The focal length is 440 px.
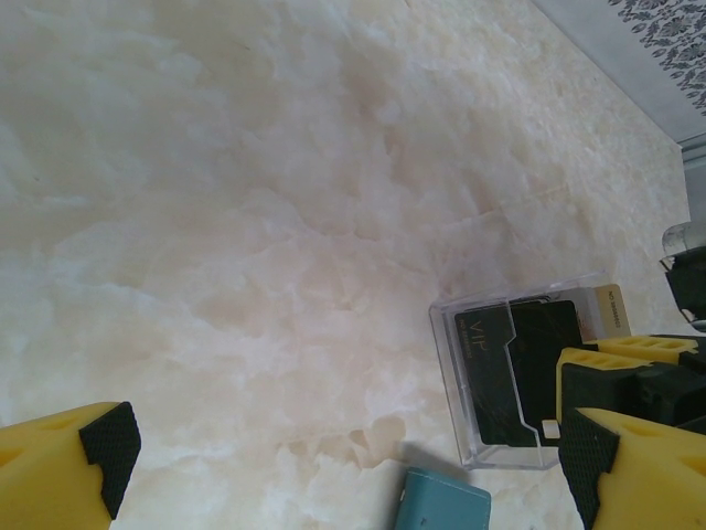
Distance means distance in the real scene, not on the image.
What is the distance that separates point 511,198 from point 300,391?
0.245 meters

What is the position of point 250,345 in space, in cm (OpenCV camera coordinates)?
(-4.5, 3.6, 20.5)

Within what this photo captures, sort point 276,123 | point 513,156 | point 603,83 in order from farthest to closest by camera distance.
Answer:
1. point 603,83
2. point 513,156
3. point 276,123

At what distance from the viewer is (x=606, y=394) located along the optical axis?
0.596 ft

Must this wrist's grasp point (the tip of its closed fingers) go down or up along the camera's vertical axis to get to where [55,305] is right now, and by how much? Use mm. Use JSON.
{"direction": "up", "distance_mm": 21}

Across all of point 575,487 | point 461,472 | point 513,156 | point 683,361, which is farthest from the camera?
point 513,156

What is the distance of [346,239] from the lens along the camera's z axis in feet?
0.816

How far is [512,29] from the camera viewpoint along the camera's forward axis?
1.347ft

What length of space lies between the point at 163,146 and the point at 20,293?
0.084 m

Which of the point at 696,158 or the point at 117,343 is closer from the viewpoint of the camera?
the point at 117,343

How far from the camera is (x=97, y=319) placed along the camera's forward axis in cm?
16.9

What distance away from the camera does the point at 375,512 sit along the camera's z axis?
0.230 metres

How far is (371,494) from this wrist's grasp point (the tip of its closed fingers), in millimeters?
161

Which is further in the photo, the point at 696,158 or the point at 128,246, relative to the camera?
the point at 696,158

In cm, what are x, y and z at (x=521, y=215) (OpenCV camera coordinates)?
(14.7, -4.4, 36.4)

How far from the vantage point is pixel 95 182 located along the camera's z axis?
0.176 meters

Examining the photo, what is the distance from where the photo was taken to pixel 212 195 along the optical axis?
8.09 inches

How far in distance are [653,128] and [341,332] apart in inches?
24.67

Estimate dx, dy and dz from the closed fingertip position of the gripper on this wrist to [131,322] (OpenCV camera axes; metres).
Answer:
(-0.088, -0.012, 0.082)

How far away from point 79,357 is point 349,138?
7.17 inches

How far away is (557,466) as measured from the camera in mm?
335

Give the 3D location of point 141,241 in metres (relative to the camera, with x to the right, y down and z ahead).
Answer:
(-0.087, -0.012, 0.183)

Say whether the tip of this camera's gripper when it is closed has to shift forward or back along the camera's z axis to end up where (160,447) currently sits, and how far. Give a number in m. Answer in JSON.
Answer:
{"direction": "forward", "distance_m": 0.081}

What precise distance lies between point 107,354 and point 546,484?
31.7 cm

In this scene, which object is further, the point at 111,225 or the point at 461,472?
the point at 461,472

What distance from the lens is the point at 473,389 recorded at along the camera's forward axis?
27.3 cm

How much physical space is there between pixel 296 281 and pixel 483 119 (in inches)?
9.00
